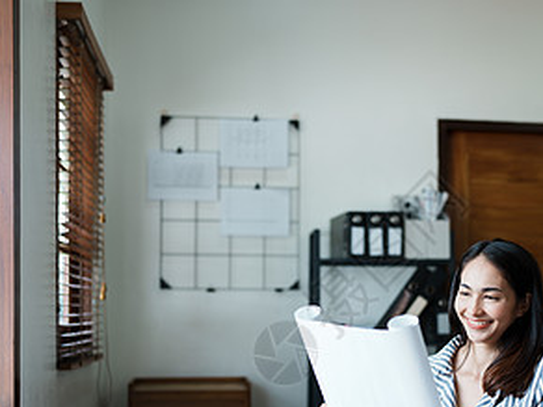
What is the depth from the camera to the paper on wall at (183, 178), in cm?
362.9
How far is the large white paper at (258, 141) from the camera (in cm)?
367.2
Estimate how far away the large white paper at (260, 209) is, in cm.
367.2
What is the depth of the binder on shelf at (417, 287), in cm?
359.2
